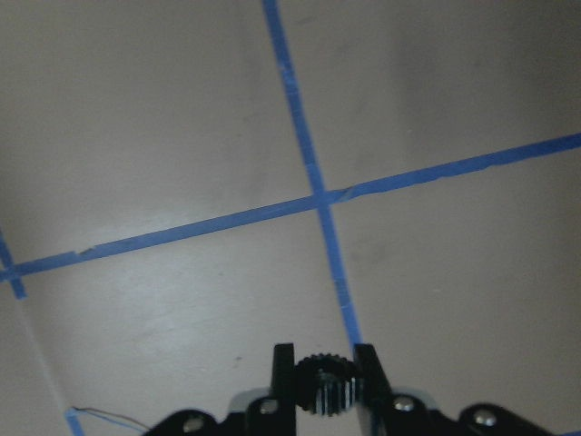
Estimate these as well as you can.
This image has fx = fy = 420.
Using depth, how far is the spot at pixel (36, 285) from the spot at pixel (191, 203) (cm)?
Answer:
Approximately 14.1 centimetres.
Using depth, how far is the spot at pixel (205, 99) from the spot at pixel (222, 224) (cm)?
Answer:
Approximately 9.0 centimetres.
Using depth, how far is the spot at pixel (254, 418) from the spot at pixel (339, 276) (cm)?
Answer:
Approximately 21.7 centimetres.
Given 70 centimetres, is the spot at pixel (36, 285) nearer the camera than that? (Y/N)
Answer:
Y
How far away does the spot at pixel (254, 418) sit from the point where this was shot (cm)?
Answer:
10.9 centimetres from the camera.
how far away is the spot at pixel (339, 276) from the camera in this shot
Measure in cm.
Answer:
Around 32.1 centimetres.
